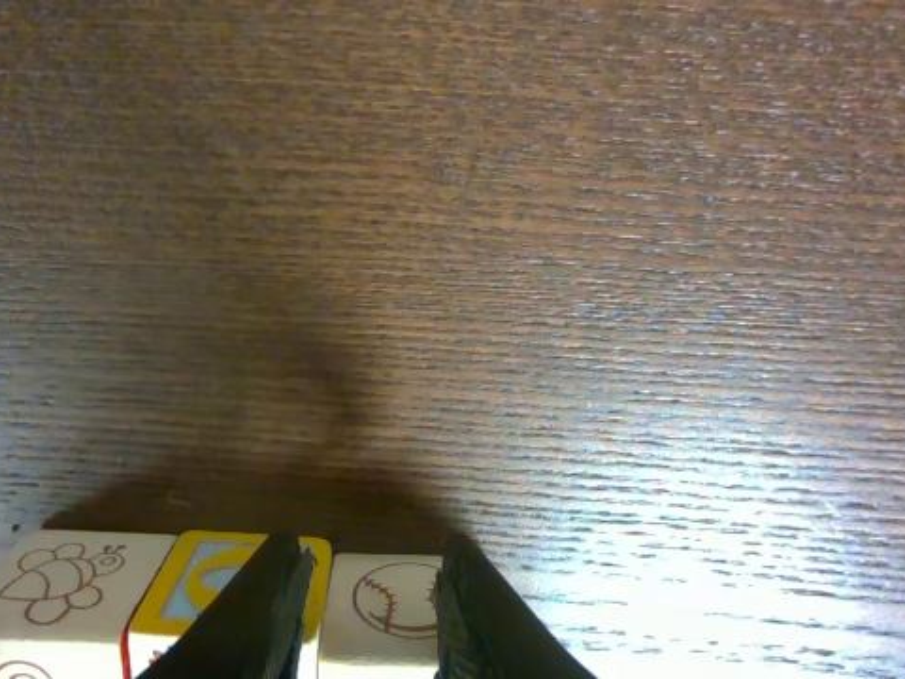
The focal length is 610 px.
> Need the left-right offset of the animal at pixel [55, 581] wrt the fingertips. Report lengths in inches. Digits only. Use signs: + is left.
+2.1
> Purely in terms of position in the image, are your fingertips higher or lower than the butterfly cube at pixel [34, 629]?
higher
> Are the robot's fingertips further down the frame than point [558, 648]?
no
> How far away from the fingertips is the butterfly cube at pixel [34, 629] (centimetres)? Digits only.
5.4
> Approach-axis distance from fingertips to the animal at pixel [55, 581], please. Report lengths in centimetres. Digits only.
0.7
